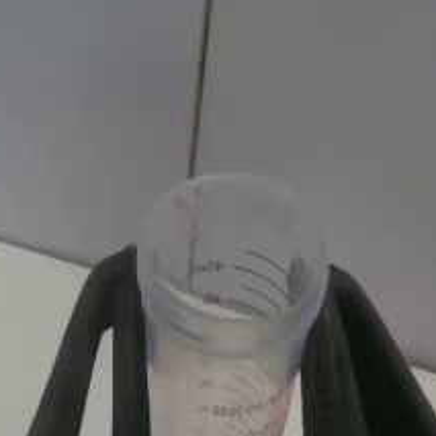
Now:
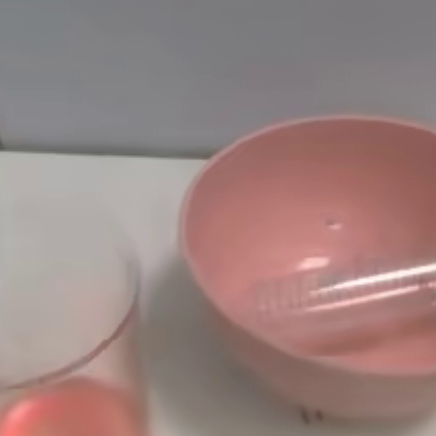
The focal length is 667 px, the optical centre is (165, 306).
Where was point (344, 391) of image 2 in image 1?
out of view
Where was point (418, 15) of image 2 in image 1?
out of view
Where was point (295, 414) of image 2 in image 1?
out of view
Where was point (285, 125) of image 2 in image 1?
out of view
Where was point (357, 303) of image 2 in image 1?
out of view
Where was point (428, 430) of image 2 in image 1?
out of view
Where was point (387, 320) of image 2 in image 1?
out of view
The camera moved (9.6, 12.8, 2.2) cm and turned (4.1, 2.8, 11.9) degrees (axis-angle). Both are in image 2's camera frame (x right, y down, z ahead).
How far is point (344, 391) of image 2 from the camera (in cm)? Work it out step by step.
In image 1: out of view, so can't triangulate
Estimated depth ≈ 23.9 cm
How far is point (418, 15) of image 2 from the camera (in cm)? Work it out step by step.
In image 1: out of view, so can't triangulate
Estimated depth ≈ 33.5 cm
